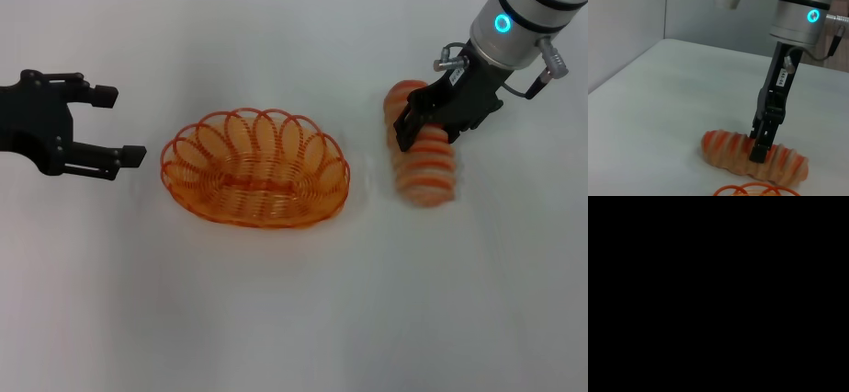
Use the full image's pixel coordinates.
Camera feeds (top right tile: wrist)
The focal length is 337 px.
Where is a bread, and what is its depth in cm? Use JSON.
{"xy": [729, 151], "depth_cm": 43.9}
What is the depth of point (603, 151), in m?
0.47
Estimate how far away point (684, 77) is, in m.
0.68
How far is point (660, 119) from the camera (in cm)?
54.8
